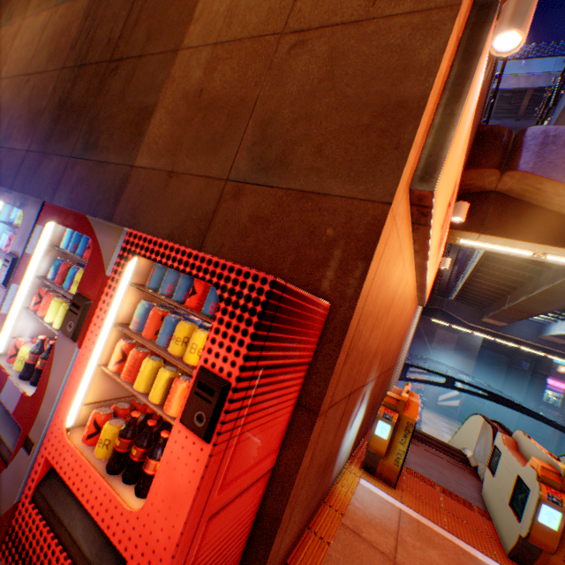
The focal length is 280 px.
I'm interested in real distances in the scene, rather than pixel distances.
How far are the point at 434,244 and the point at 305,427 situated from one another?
3.36 meters

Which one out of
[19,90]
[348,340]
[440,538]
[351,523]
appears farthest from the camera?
[19,90]

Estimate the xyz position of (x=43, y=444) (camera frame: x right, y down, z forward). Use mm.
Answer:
(-1414, 959, 1673)

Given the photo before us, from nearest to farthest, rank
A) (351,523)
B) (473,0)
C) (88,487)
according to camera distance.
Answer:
(88,487)
(473,0)
(351,523)

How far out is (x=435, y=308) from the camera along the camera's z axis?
124ft

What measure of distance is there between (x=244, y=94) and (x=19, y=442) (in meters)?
3.26

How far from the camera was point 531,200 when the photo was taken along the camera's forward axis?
8.86 meters

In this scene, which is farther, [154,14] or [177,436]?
[154,14]

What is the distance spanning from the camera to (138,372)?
5.53ft

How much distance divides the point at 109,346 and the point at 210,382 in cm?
96

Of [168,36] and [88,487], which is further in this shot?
[168,36]

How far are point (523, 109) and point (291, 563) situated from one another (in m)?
34.7

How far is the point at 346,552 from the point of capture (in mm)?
2543

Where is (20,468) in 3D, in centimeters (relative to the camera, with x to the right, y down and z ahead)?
(-158, 112, 170)

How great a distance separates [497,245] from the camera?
972 centimetres

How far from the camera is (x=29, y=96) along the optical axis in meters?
5.24

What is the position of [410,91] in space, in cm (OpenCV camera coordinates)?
(92, -137, 203)

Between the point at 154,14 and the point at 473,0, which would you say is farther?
the point at 154,14

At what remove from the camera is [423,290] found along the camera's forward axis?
18.7 ft

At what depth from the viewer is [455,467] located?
5.43 m

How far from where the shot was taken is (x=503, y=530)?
357 centimetres

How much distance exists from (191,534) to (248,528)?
809 millimetres

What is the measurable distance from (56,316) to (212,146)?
6.61 ft
